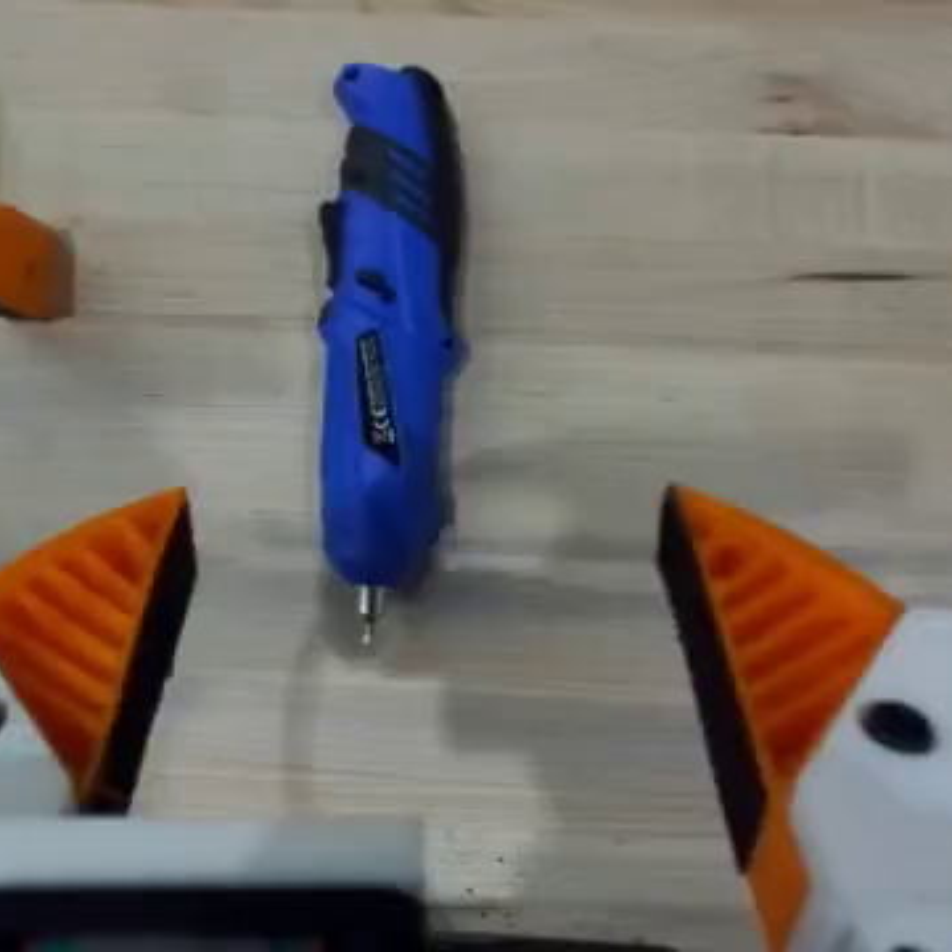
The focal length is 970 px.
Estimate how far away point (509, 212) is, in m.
0.404
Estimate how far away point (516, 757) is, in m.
0.398
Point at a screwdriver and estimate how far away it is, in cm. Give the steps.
Location: (384, 318)
Endpoints: (391, 67), (391, 588)
Apparent size = 588 - 67 = 521 px
Actual size ≈ 20.0 cm
Depth = focal length × actual size / apparent size = 970 × 20.0 / 521 = 37.2 cm
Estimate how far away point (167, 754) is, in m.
0.404
